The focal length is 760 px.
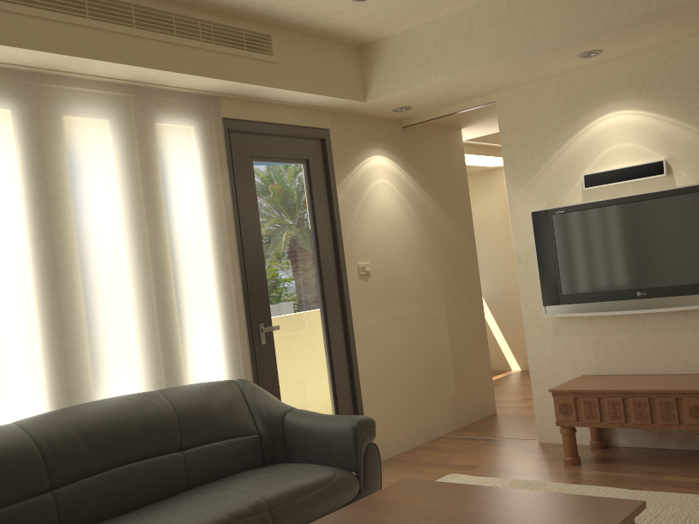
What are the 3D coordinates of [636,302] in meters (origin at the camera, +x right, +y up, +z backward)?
(1.88, -0.26, -4.92)

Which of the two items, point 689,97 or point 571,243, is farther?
point 571,243

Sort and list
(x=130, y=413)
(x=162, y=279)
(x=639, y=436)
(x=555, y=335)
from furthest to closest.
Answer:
(x=555, y=335), (x=639, y=436), (x=162, y=279), (x=130, y=413)

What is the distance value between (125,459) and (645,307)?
10.8ft

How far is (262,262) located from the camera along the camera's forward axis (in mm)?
4960

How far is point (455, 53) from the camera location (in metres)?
4.91

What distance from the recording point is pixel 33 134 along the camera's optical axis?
384cm

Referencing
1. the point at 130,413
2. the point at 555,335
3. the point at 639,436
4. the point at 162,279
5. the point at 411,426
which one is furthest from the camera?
the point at 411,426

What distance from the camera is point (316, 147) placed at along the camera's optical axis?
5.46 metres

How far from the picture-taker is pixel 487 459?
5.28m

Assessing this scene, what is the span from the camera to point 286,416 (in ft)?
13.9

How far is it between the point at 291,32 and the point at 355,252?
1637mm

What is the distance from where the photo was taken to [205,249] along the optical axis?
457cm

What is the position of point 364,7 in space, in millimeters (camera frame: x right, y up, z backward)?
(95, 1557, -4643)

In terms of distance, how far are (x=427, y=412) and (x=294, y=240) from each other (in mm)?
1880

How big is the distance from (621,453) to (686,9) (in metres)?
2.80

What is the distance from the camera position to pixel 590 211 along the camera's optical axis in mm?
5076

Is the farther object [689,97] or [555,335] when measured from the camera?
[555,335]

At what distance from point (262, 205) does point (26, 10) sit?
6.30 feet

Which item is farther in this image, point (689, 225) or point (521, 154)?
point (521, 154)

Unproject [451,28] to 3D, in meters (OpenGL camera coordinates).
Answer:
(0.66, 1.52, -4.92)

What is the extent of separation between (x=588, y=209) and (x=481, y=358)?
213 centimetres

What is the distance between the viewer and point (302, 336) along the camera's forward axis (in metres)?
5.20
